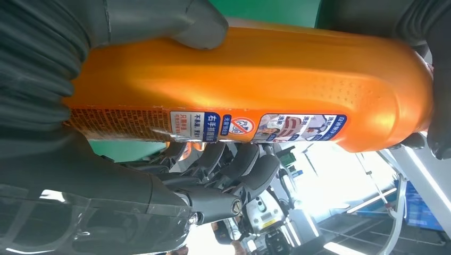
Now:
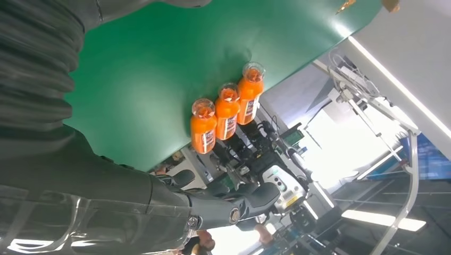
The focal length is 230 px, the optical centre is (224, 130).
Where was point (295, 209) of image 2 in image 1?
[271, 232]
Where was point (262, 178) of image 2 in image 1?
hidden
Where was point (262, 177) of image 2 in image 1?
hidden
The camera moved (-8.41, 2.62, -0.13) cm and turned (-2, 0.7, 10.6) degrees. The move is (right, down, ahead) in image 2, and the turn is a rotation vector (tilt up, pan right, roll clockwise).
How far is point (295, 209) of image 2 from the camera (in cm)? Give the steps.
Same point in image 1: (271, 232)
Lens distortion: small
With the camera's turn undone = (271, 232) rotated by (2, -0.7, -10.6) degrees = (284, 212)
Disparity in x = 284 - 295 = -11 px
Pixels from centre = 284 - 224 = 60 px
Depth = (focal length × move right - pixels from centre × move ahead) / disparity = (230 × (-8.41) - 60 × (-0.13)) / (-11) = (-1934.3 - (-7.8)) / (-11) = -1926.5 / (-11) = 175.1 cm
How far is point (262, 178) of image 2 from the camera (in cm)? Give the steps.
Same point in image 1: hidden, so can't triangulate
Depth by eye ≈ 181.0 cm
